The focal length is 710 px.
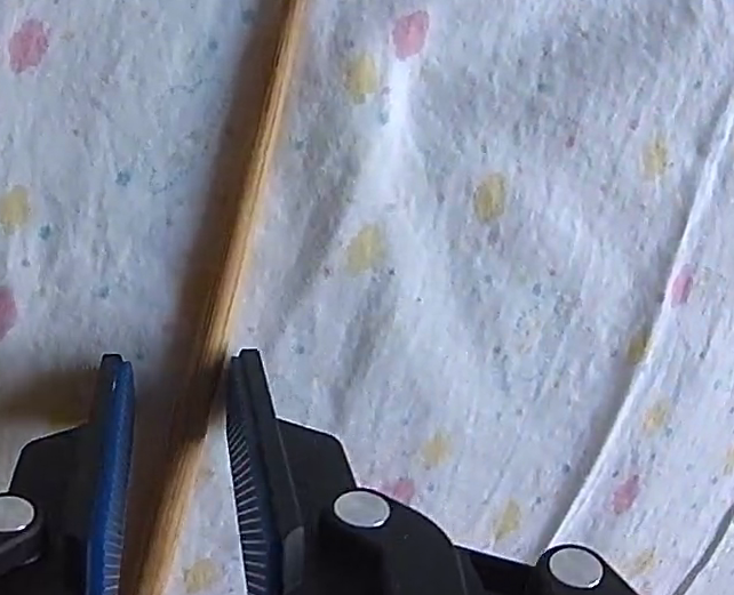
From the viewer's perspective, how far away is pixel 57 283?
11.6 cm

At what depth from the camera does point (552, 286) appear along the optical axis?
140 mm

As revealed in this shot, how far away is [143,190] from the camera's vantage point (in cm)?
11.6

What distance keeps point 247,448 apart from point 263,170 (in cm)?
4.9

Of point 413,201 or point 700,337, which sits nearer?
point 413,201

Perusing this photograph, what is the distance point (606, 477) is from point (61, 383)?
0.397ft

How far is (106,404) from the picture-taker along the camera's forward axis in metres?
0.10

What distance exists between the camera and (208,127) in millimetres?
116

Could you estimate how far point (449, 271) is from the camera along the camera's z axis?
13.4 cm

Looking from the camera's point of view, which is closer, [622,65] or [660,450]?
[622,65]

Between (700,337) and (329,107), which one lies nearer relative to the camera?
(329,107)

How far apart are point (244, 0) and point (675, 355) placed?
0.12m

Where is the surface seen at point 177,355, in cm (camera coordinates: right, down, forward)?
(-3.4, 1.1, 12.5)

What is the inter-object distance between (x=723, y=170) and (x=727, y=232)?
14 mm

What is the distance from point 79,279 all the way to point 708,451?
0.503 feet

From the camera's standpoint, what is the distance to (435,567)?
0.245 feet

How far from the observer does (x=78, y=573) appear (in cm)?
7.1

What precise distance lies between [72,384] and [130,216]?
34mm

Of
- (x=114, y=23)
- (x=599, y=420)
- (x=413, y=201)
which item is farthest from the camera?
(x=599, y=420)

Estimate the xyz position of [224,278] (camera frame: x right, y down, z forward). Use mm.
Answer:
(-25, -3, 123)

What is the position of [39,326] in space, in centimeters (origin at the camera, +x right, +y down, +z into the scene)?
(-5.8, 0.6, 11.7)

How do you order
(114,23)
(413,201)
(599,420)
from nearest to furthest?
(114,23) → (413,201) → (599,420)

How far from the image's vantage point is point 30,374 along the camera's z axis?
0.12 meters
